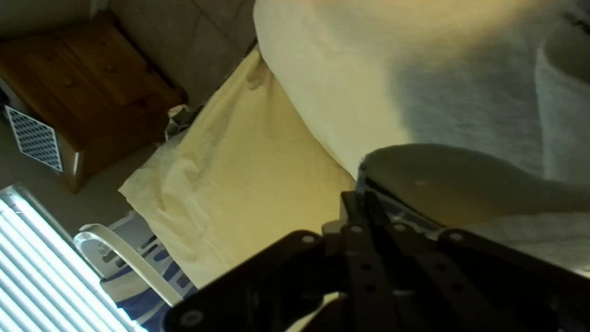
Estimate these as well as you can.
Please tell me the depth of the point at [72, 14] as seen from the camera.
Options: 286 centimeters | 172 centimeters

172 centimeters

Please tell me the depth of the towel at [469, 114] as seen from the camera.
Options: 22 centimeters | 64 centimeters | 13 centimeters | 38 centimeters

22 centimeters

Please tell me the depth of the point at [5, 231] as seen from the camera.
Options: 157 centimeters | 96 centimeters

157 centimeters

